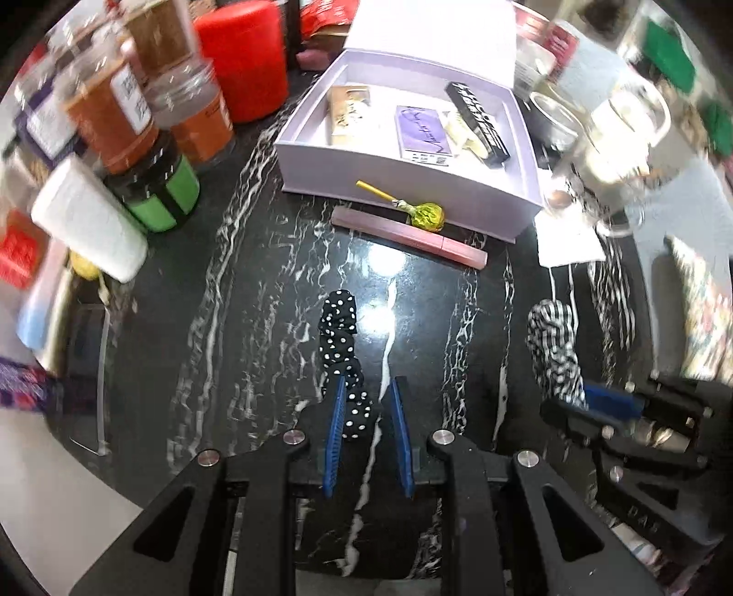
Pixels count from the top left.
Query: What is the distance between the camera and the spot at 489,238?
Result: 9.3 inches
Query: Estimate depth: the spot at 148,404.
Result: 6.8 inches
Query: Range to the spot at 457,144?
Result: 10.2 inches
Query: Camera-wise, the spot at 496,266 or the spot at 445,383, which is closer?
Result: the spot at 445,383
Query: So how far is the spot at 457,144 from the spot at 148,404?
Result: 15.5 inches
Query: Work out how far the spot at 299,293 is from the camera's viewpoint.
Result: 8.3 inches
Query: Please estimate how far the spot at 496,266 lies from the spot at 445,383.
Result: 4.4 inches
